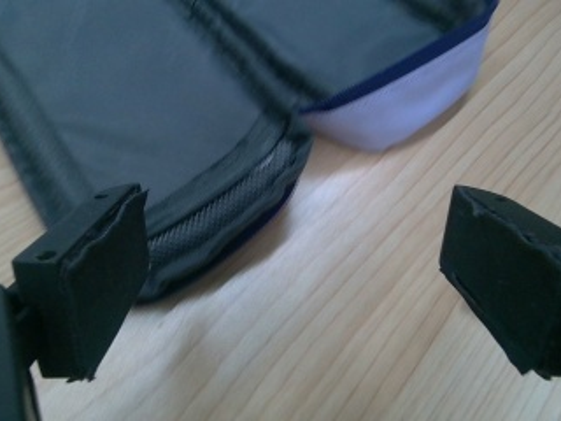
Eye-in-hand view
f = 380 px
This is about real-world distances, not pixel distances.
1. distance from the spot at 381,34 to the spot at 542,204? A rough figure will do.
0.13 meters
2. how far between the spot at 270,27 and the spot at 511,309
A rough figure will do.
0.19 meters
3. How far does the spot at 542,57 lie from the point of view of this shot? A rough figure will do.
0.24 meters
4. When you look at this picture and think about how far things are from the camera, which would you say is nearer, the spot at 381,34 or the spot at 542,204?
the spot at 542,204
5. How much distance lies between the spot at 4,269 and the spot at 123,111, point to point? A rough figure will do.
0.08 meters
